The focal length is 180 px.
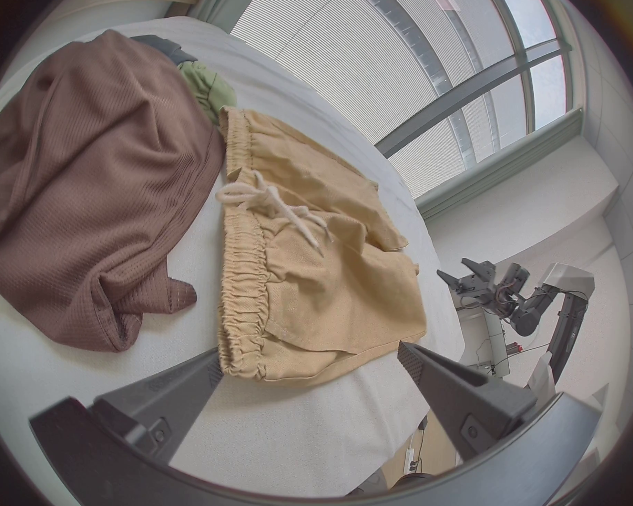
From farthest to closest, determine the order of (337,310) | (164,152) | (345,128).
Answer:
(345,128) → (337,310) → (164,152)

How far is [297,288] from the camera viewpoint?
0.147 meters

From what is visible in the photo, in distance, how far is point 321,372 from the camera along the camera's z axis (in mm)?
151

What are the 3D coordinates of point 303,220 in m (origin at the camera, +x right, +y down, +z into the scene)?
(-0.014, -0.034, 0.185)

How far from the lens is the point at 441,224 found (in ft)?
5.780

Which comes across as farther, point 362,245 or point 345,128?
point 345,128

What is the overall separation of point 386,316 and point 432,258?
803mm

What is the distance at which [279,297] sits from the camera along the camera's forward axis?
0.128 meters

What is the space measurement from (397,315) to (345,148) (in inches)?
20.10

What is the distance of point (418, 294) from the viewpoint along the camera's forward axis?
0.979ft

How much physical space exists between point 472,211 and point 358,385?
2188 mm

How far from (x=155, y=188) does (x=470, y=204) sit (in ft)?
7.705

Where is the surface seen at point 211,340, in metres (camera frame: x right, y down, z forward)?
(-0.078, 0.065, 0.111)

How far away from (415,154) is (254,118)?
157.1 cm

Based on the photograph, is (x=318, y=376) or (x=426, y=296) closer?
(x=318, y=376)

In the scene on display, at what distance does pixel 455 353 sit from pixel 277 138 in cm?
96.8

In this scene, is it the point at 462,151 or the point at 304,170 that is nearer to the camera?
the point at 304,170

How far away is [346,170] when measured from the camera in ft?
1.404

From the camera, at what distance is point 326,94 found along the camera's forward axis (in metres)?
0.950

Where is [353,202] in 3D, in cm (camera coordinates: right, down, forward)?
(5.6, -7.7, 26.2)

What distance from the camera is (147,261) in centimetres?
8.4

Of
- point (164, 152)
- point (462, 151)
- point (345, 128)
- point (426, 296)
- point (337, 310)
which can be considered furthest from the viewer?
point (462, 151)

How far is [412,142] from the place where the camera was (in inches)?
47.55
